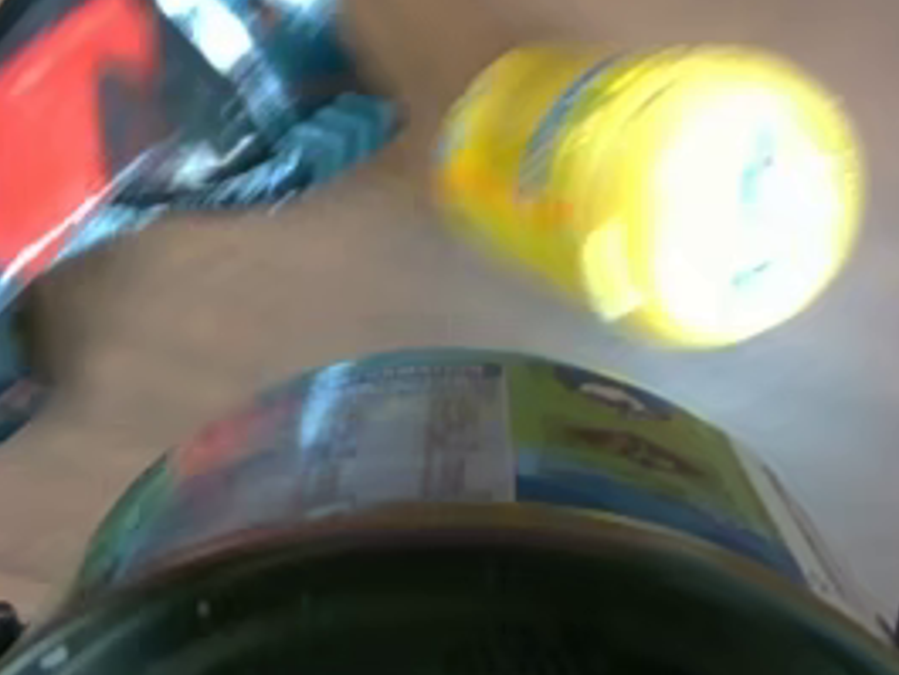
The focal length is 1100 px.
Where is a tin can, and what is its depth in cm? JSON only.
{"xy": [459, 642], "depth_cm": 6.4}
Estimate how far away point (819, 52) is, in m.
0.318
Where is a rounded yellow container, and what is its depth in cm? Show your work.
Position in the image: (649, 171)
Opposite edges: (649, 52), (649, 337)
Apparent span = 337 - 52 = 285 px
Physical span ≈ 5.4 cm
Distance from the camera = focal length × physical span / apparent span = 1100 × 5.4 / 285 = 20.8 cm
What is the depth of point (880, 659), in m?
0.068
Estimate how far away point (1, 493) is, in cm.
25.7
